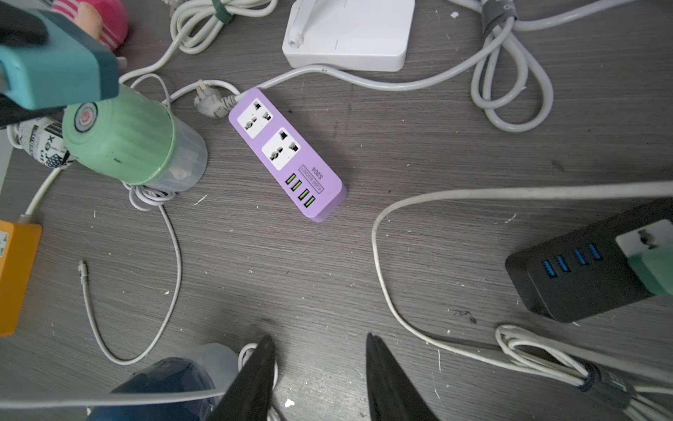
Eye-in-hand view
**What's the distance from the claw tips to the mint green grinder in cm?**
24.2 centimetres

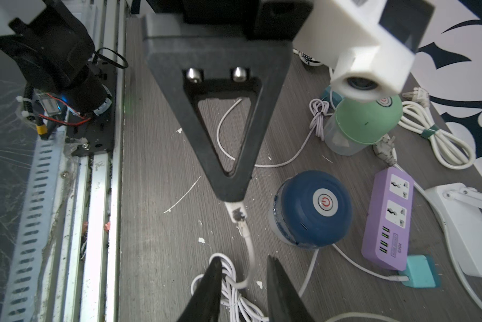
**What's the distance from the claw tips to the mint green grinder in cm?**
27.5 centimetres

